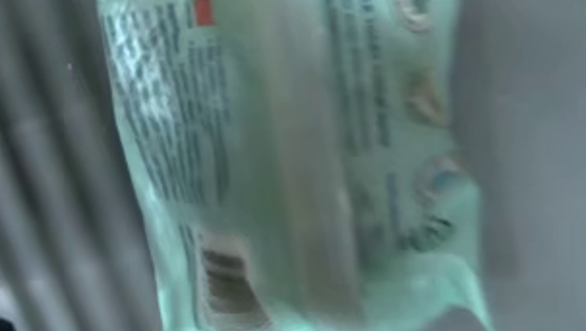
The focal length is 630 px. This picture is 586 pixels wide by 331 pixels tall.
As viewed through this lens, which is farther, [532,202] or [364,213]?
[532,202]

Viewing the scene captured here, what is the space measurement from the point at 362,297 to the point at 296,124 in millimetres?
37

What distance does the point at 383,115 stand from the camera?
4.51 inches

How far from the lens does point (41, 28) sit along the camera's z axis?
14.7 centimetres

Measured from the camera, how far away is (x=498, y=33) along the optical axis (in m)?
0.146

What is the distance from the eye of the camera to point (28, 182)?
0.156 metres

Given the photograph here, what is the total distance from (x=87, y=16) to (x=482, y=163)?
100mm

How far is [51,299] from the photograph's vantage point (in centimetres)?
16.3

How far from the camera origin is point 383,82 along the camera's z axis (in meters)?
0.113

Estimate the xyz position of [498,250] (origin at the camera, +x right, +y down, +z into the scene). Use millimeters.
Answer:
(52, 21, 158)

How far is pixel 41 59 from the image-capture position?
149mm

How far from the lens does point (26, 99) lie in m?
0.151

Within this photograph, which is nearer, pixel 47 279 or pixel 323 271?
pixel 323 271

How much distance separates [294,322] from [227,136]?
41 mm

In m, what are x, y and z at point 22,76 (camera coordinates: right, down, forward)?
(-0.064, -0.021, 0.150)

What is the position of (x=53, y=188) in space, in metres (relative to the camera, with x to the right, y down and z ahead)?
(-0.059, 0.006, 0.156)

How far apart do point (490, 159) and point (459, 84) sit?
2.0cm

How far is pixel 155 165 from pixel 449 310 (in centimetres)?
8.4

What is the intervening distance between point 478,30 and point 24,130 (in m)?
0.111

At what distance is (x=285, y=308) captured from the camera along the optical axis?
5.04 inches

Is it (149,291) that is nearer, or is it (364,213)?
(364,213)
